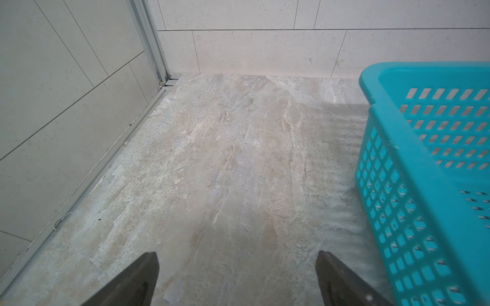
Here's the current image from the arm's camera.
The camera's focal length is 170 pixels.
Query: What's the left-right and up-down distance between where the gripper is pointing and the turquoise basket near column 422, row 172?
A. left: 9.6 cm, then up: 3.9 cm
B. left: 9.6 cm, then down: 3.9 cm
C. right: 9.6 cm, then down: 3.9 cm
D. right: 9.6 cm, then up: 3.9 cm
Result: D
Query: What distance along the pointing axis separates the jaws from the turquoise basket near column 422, row 172? Measure in centimetres.
Result: 1.5 cm
